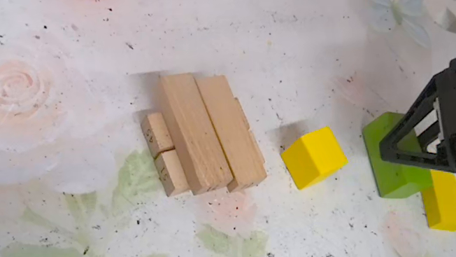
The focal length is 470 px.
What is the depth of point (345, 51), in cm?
44.4
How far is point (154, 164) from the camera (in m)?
0.316
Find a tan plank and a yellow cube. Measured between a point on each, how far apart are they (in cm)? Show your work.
Tan plank: pixel (177, 87), depth ≈ 31.1 cm
Yellow cube: pixel (312, 157), depth ≈ 33.8 cm
Offset across the image ≈ 10.3 cm
Depth offset = 33.8 − 31.1 = 2.7 cm
Distance = √(offset across the image² + depth offset²) = √(10.3² + 2.7²) = 10.6 cm
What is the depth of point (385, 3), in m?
0.503
